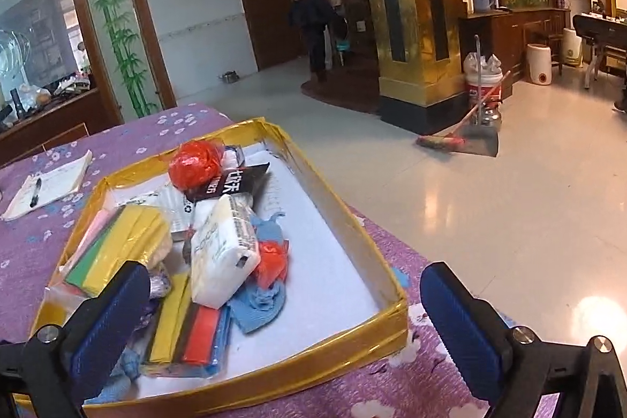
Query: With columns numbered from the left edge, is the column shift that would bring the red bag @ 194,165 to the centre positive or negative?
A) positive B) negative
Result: A) positive
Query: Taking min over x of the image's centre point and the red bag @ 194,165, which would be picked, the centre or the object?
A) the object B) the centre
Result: A) the object
